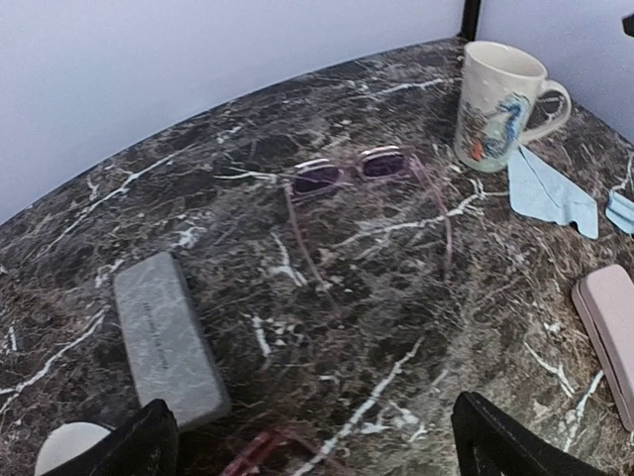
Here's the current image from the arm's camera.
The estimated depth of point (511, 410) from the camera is 219 mm.
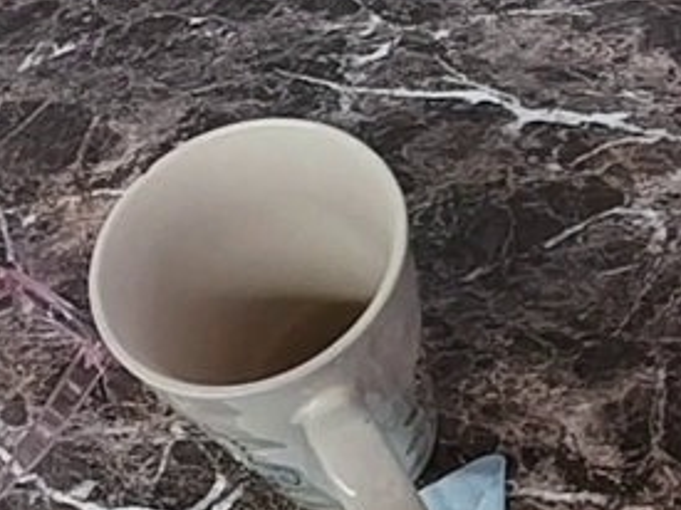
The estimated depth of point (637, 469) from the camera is 309 mm.
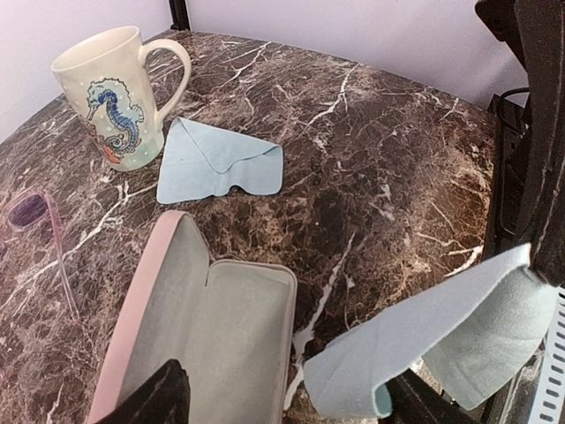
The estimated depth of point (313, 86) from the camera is 396 mm.
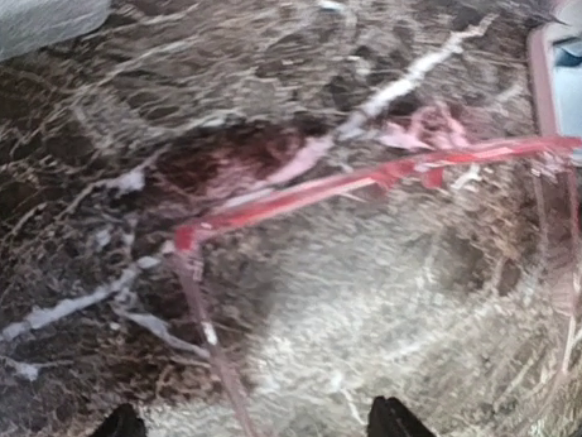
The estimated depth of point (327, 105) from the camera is 146 mm.
